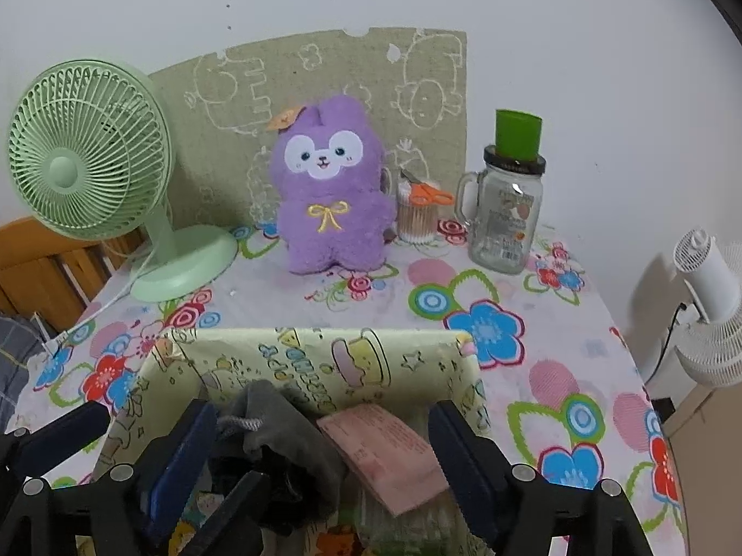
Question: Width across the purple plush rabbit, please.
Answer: 117 mm

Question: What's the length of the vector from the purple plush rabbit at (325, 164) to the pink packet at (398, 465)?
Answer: 314 mm

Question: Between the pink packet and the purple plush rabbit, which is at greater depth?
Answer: the purple plush rabbit

